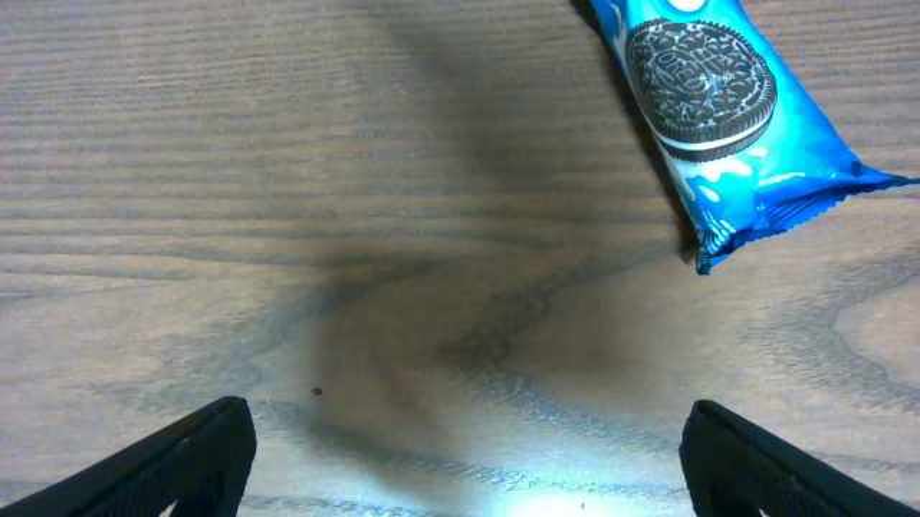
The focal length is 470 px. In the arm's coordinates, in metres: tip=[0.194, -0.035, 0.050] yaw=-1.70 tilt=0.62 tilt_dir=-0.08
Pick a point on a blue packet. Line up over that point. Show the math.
Blue packet: pixel (765, 165)
Where the gripper would land: (467, 389)
Error right in the image ≈ 0.082 m
Error up in the image ≈ 0.065 m
Image right, in the arm's axes = (cos(yaw), sin(yaw)) = (cos(-1.70), sin(-1.70)) = (-0.129, -0.992)
Image up, in the arm's axes = (-sin(yaw), cos(yaw)) = (0.992, -0.129)
Move = error right · image right + error up · image up = 0.082 · (-0.129, -0.992) + 0.065 · (0.992, -0.129) = (0.054, -0.090) m
Goal = tip + move = (0.194, -0.035) + (0.054, -0.090) = (0.248, -0.125) m
Length of the move = √(0.054² + (-0.090)²) = 0.105 m
Lined up before moving (within 0.02 m)? 0.105 ≥ 0.02, so no
